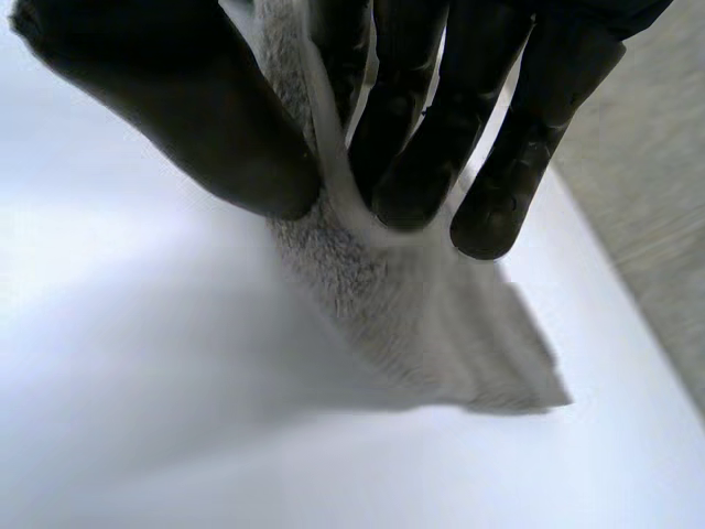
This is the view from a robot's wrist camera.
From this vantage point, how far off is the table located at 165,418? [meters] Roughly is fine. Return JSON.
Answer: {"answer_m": 0.19}
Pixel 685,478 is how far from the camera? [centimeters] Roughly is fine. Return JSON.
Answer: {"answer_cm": 42}
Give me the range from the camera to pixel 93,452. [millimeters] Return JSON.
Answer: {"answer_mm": 176}
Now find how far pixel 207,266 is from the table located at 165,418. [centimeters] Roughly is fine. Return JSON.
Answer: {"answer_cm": 8}
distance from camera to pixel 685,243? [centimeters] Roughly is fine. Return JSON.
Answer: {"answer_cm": 53}
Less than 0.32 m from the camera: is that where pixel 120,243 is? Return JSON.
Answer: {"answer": true}
